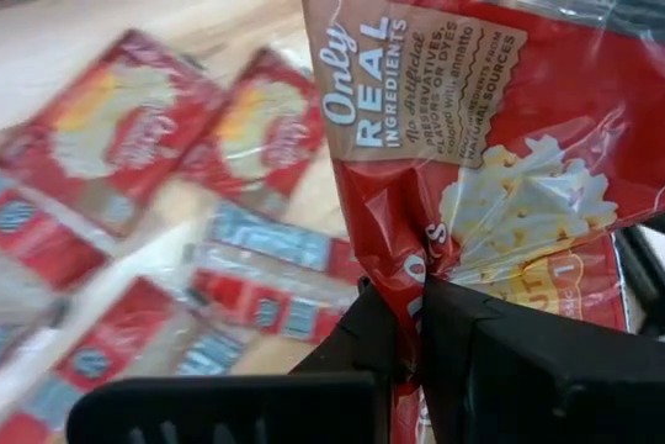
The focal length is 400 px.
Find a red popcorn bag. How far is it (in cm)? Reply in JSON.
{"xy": [95, 152], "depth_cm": 35.4}
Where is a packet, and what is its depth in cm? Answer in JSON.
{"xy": [150, 339], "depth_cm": 34.6}
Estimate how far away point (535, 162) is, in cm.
10.7
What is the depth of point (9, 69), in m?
0.350
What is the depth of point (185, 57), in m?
0.431
